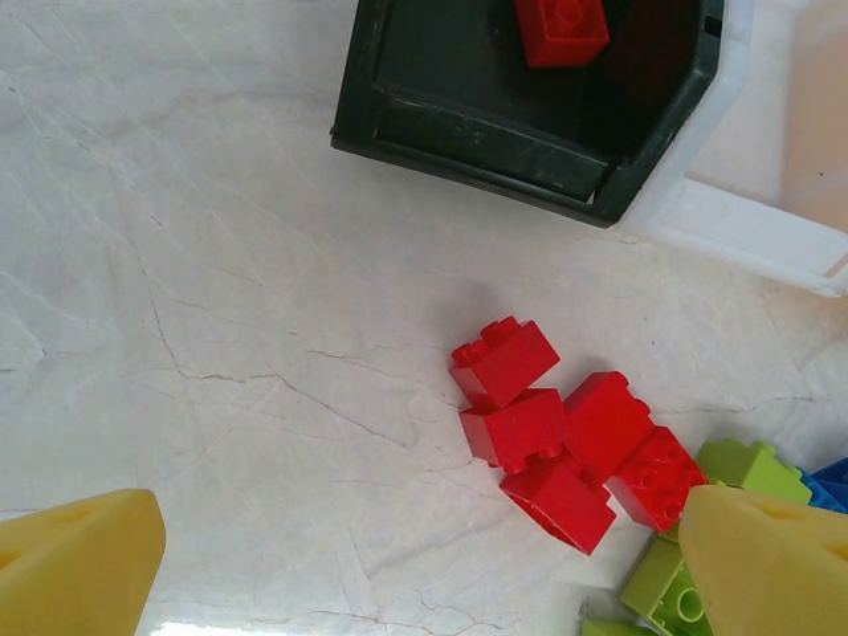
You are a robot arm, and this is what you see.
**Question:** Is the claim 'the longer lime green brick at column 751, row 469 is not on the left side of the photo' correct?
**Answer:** yes

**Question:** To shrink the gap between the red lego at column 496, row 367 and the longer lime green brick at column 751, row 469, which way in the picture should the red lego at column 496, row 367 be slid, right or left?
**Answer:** right

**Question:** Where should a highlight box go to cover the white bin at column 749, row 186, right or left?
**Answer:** right

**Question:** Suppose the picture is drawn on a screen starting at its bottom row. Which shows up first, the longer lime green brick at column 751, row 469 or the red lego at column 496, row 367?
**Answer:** the longer lime green brick

